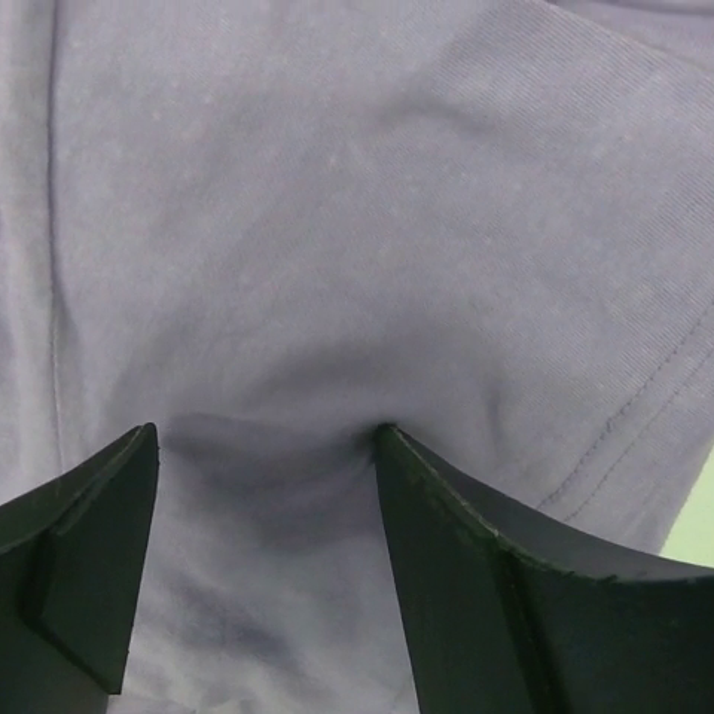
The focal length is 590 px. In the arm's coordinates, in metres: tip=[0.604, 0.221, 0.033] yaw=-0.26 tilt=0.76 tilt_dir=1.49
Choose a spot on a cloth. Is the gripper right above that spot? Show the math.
Cloth: pixel (304, 179)
Spot straight below the gripper: (271, 427)
Offset right in the image ≈ 0.009 m
Offset up in the image ≈ 0.064 m
Image right, in the arm's axes = (cos(yaw), sin(yaw)) = (cos(-0.26), sin(-0.26)) = (0.966, -0.257)
Image up, in the arm's axes = (-sin(yaw), cos(yaw)) = (0.257, 0.966)
Move = offset right × image right + offset up × image up = 0.009 × (0.966, -0.257) + 0.064 × (0.257, 0.966) = (0.025, 0.060) m
Goal = tip + move = (0.604, 0.221) + (0.025, 0.060) = (0.629, 0.281) m
Length of the move = √(0.025² + 0.060²) = 0.065 m
Lined up (within 0.02 m)? 0.065 ≥ 0.02, so no
